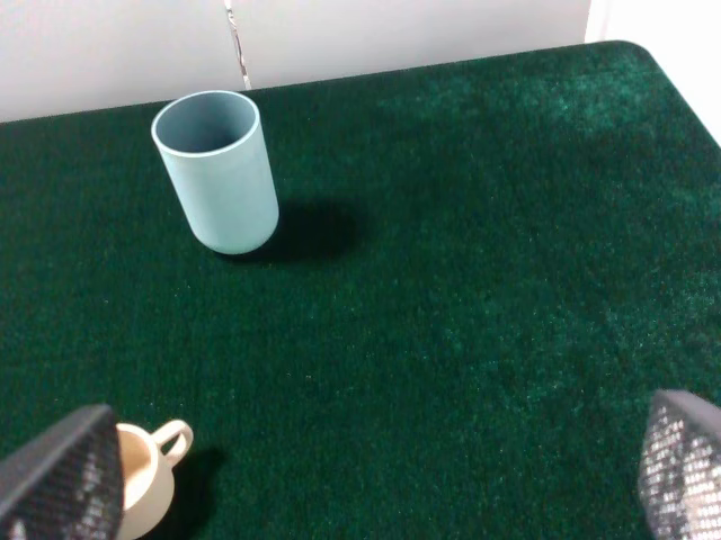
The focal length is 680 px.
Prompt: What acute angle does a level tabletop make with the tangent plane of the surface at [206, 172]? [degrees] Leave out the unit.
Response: 87

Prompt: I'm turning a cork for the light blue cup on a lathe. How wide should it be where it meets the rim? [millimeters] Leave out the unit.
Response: 67

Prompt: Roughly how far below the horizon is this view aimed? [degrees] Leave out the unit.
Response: 49

